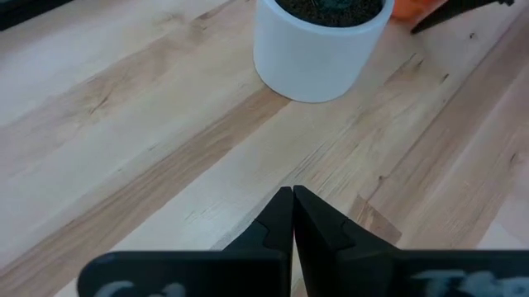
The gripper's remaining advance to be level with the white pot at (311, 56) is 9.9 cm.
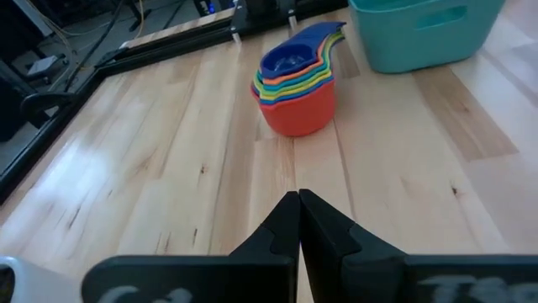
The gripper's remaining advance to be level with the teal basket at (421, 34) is 19.1 cm.
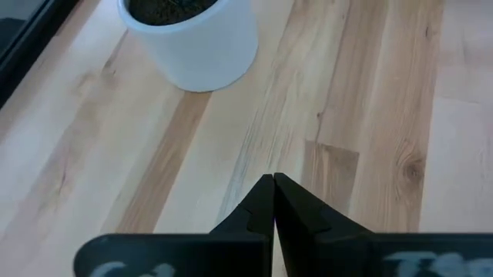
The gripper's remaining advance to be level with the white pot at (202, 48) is 9.6 cm.
